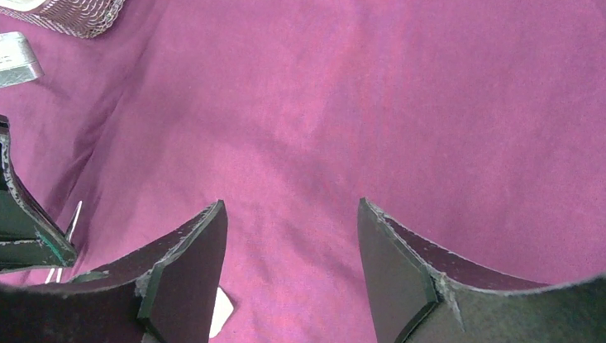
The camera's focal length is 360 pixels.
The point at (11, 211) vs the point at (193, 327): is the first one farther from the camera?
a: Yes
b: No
a
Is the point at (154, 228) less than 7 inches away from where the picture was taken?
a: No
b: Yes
a
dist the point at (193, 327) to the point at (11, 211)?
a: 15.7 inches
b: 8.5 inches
b
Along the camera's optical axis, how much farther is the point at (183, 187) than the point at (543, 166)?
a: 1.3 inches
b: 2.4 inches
b
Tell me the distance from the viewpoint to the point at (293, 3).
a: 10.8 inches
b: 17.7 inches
a
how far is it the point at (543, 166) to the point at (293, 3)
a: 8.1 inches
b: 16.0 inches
a
